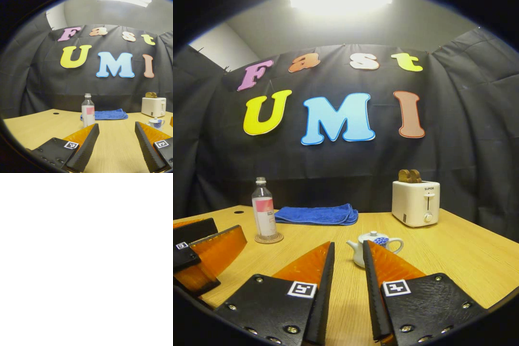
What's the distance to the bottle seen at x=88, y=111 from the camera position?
Estimated at 0.36 m.
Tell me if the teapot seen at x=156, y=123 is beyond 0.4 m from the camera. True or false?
false
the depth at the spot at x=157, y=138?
Estimated at 0.05 m.
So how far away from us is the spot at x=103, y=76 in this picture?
It's 0.72 m away.
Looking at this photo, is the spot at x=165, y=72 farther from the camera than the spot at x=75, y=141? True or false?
true
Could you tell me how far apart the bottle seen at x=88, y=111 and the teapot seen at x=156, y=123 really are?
They're about 0.31 m apart.
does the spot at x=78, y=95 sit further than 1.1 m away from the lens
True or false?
false
